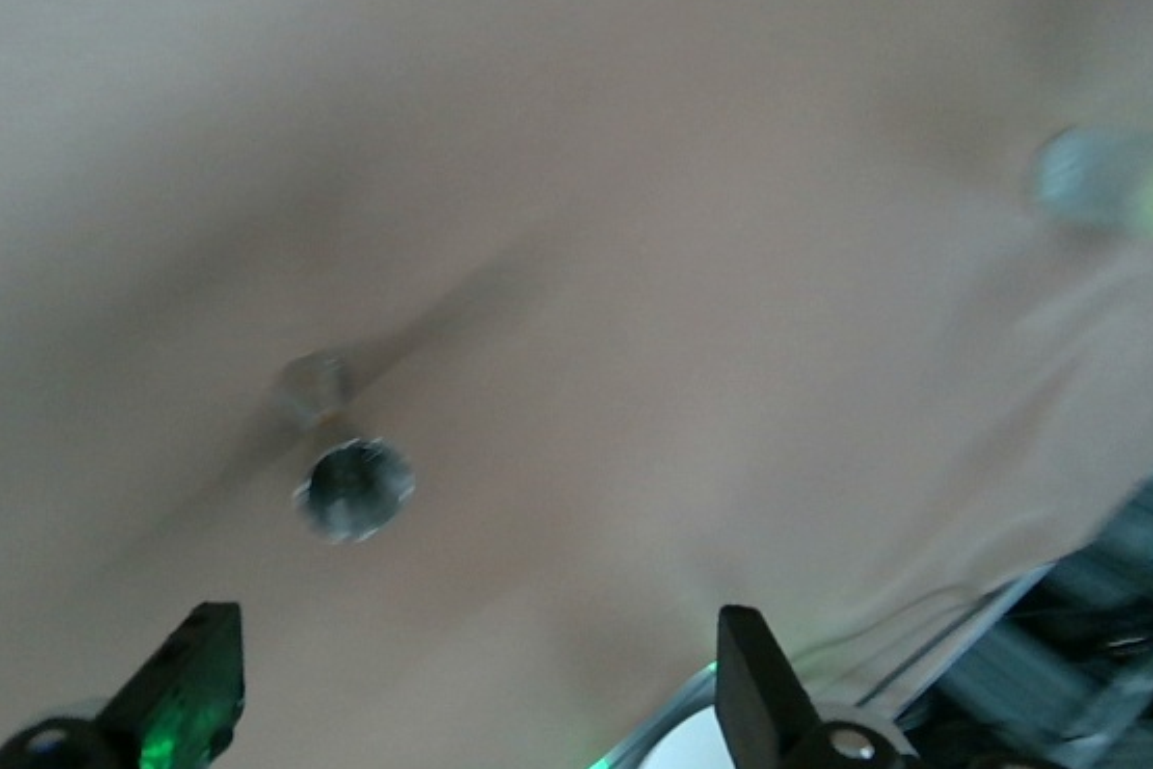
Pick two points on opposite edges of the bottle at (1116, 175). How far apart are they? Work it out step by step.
Physical size ~ 7.6 cm
Edges: (1110, 229), (1121, 132)
Size in pixels = sqrt((1121 - 1110)**2 + (229 - 132)**2) = 98 px
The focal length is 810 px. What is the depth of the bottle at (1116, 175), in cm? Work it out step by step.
Depth = focal length * physical size / size in pixels = 810 * 7.6 / 98 = 62.8 cm
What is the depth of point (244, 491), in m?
0.451
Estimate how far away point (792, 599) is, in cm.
68.8
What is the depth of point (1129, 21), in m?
0.638
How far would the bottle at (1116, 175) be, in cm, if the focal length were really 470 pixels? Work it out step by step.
Depth = focal length * physical size / size in pixels = 470 * 7.6 / 98 = 36.4 cm
